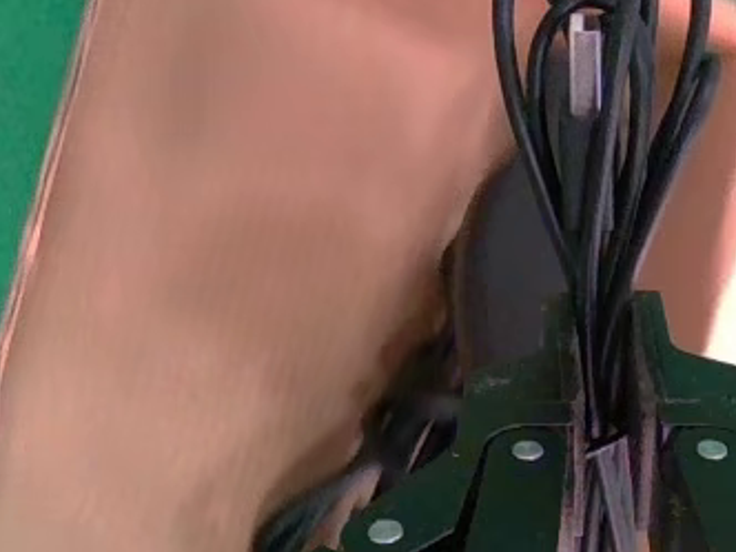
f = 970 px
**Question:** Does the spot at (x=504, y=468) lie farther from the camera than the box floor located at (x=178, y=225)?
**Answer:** No

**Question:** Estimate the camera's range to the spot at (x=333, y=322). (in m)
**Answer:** I'd estimate 0.278 m.

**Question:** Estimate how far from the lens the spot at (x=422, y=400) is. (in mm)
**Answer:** Around 274 mm.

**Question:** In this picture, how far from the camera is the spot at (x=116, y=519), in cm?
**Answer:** 25.6 cm or so.

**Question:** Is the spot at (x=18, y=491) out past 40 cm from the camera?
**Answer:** No

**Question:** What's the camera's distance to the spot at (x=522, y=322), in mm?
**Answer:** Looks like 276 mm.

